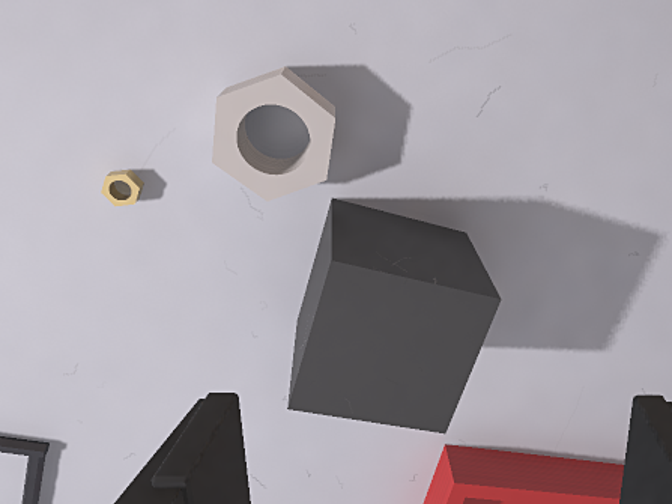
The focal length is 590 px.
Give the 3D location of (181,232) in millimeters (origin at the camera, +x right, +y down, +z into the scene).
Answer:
(-48, -6, 202)

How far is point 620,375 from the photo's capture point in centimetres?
22.8

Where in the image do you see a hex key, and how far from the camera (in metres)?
[29,492], 0.240 metres

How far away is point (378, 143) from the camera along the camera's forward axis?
18.9 cm

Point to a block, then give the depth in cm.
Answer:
[390,321], 16.1 cm

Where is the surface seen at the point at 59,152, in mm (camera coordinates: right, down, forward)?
(-80, -29, 192)

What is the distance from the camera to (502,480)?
22.7 cm

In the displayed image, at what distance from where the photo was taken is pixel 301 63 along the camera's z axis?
0.588ft

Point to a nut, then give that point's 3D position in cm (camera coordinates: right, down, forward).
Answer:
(254, 161), at (-2.3, -2.6, 18.0)

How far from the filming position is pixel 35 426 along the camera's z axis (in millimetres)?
233

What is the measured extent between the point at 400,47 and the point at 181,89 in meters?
0.066

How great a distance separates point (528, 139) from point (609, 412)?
0.129 meters

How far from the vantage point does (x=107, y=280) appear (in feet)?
0.686

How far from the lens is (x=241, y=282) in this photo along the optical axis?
210 millimetres

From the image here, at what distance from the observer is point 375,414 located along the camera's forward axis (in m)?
0.174
